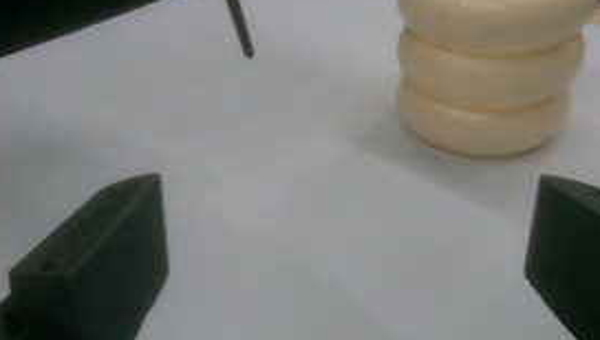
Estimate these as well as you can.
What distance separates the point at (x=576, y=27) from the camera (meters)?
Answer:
around 0.236 meters
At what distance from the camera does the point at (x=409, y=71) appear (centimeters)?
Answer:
around 27.9 centimeters
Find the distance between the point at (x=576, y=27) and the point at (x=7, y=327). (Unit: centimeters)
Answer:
around 26.3 centimeters
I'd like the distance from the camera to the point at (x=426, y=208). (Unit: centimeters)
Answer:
around 25.1 centimeters
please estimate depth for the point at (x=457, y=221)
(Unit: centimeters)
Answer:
around 24.1 centimeters
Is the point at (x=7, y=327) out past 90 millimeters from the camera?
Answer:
nope
